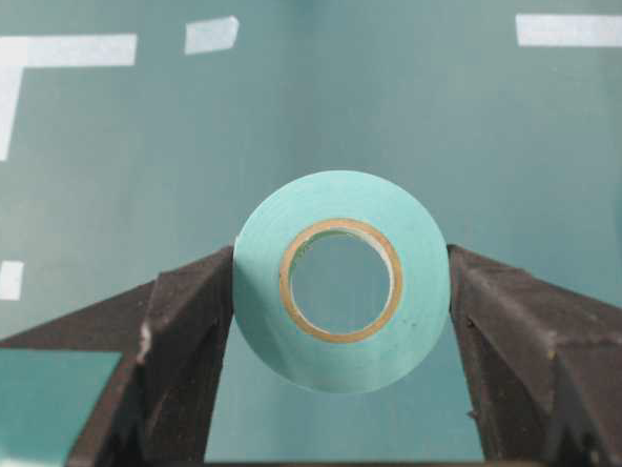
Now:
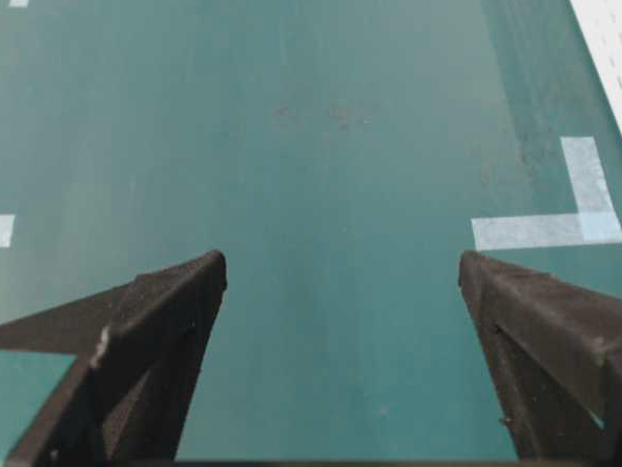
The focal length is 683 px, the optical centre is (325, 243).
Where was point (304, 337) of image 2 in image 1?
out of view
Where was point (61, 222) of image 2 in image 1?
out of view
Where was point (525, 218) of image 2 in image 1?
out of view
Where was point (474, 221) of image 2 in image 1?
out of view
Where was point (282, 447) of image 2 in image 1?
out of view
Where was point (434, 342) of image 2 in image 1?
out of view
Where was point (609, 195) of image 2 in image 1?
out of view
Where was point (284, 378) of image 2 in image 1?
out of view
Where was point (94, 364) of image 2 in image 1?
on the gripper
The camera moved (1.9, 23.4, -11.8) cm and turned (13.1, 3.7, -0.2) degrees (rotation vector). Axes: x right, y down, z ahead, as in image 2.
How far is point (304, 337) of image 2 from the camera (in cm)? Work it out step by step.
Same point in image 1: out of view, so can't triangulate
Estimated depth ~ 30.0 cm
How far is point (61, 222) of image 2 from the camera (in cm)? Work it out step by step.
Same point in image 1: out of view, so can't triangulate
Estimated depth ~ 32.6 cm
